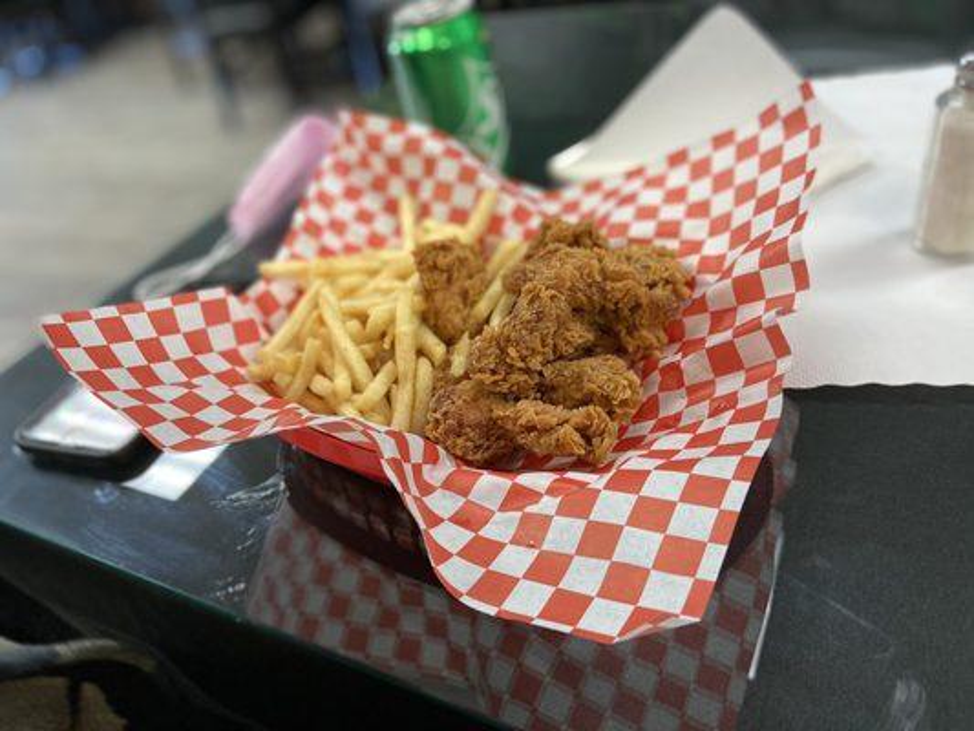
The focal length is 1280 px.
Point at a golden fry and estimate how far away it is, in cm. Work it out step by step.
Location: (404, 357)
Opposite edges: (402, 428), (406, 287)
Size in pixels = sqrt((406 - 402)^2 + (428 - 287)^2) = 141 px
Physical size: about 6.6 cm
Depth = focal length * physical size / size in pixels = 1280 * 6.6 / 141 = 59.9 cm
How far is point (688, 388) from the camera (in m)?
0.58
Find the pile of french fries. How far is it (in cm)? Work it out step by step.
Location: (375, 326)
Opposite edges: (276, 391), (521, 242)
Size in pixels = sqrt((521 - 276)^2 + (391 - 242)^2) = 287 px
Physical size: about 13.9 cm
Depth = focal length * physical size / size in pixels = 1280 * 13.9 / 287 = 62.0 cm
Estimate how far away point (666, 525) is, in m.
0.51
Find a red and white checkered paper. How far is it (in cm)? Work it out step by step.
Location: (549, 507)
Opposite edges: (55, 353), (784, 370)
Size in pixels = sqrt((784 - 55)^2 + (370 - 353)^2) = 729 px
Physical size: about 32.6 cm
Depth = focal length * physical size / size in pixels = 1280 * 32.6 / 729 = 57.2 cm
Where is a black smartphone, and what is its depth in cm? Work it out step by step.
Location: (81, 434)
Opposite edges: (21, 424), (150, 448)
Size in pixels = sqrt((150 - 21)^2 + (448 - 424)^2) = 131 px
Physical size: about 6.6 cm
Depth = focal length * physical size / size in pixels = 1280 * 6.6 / 131 = 64.5 cm
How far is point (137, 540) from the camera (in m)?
0.59
